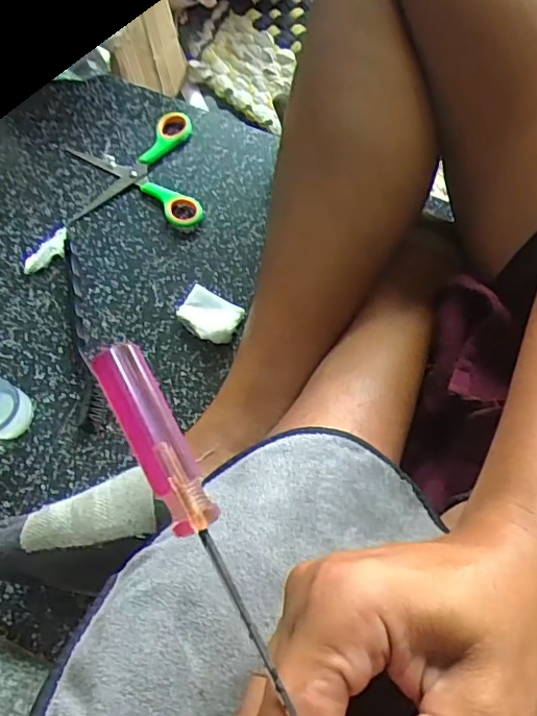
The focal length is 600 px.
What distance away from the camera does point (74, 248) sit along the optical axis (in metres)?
0.54

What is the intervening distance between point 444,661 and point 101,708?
134 mm

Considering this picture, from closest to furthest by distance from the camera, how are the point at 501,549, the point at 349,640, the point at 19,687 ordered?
1. the point at 349,640
2. the point at 501,549
3. the point at 19,687

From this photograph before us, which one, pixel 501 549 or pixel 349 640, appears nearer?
pixel 349 640

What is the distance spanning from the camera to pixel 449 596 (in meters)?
0.17

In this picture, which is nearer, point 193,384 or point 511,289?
point 511,289

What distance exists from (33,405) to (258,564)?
30.6cm

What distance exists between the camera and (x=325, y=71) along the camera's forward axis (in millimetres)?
411

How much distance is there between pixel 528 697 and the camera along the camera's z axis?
0.17m

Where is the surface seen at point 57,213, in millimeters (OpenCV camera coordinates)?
(-196, -134, 556)

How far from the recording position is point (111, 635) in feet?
0.83

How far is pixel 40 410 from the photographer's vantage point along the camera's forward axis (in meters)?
0.51

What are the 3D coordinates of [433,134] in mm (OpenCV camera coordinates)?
(125, -170, 455)

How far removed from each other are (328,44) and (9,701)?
465 mm

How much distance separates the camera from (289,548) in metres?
0.28

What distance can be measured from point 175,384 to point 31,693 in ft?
0.80

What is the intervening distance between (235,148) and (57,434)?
0.31 metres

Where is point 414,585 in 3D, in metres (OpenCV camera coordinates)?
(0.043, 0.067, 0.177)

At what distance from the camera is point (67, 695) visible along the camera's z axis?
24.2 centimetres

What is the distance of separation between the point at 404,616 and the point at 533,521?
7.0 centimetres

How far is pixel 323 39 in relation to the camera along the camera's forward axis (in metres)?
0.40

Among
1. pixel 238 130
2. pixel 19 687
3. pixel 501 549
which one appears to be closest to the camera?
pixel 501 549

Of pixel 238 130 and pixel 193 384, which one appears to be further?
pixel 238 130
